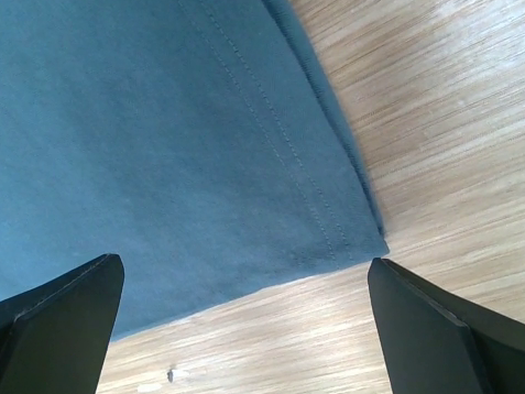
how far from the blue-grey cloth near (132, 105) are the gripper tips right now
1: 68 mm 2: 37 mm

1

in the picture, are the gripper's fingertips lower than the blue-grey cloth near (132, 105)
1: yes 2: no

1

